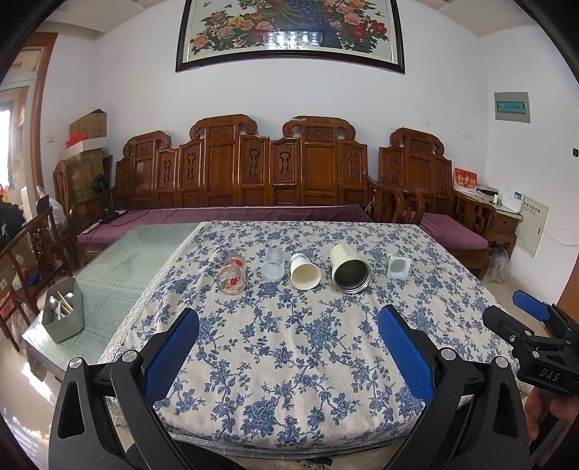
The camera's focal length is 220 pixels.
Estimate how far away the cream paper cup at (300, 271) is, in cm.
54.3
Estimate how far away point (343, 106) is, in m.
1.388
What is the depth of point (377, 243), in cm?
76.4
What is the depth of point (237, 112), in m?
1.421
